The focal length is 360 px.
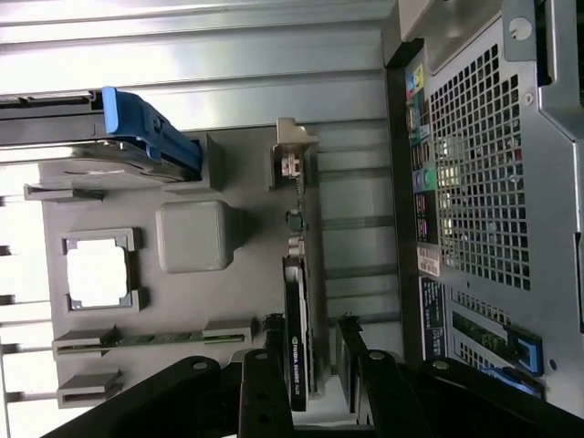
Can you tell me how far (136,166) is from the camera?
16.9 centimetres

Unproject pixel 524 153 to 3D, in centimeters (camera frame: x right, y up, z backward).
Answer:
(9.7, 2.9, -14.8)

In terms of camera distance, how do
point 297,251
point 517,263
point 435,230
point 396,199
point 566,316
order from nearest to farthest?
point 566,316, point 517,263, point 297,251, point 435,230, point 396,199

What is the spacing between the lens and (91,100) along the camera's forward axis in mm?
133

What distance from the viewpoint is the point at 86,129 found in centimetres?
13.3

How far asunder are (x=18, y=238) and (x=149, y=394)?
0.282 metres

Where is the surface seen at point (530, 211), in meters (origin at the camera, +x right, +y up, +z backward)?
(0.099, 0.005, -0.148)

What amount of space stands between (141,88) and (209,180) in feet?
0.363

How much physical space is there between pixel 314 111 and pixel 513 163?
0.546ft

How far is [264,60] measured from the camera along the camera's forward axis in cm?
28.6

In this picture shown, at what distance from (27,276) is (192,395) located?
10.94 inches

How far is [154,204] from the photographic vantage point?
0.281 m

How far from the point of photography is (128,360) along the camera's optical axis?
0.283 meters

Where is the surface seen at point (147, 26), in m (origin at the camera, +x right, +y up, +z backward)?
(-0.116, 0.158, -0.286)

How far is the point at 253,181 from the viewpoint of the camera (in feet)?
0.932

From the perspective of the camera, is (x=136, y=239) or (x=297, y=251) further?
(x=136, y=239)

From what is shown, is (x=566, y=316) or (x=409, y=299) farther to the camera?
(x=409, y=299)

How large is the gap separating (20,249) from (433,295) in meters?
0.335

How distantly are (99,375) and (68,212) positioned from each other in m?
0.130

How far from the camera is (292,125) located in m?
0.164

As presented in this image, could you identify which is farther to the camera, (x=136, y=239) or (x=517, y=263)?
(x=136, y=239)

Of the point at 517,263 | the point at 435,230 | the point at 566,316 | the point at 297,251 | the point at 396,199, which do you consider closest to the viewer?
the point at 566,316

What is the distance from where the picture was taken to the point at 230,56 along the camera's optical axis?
0.939 ft
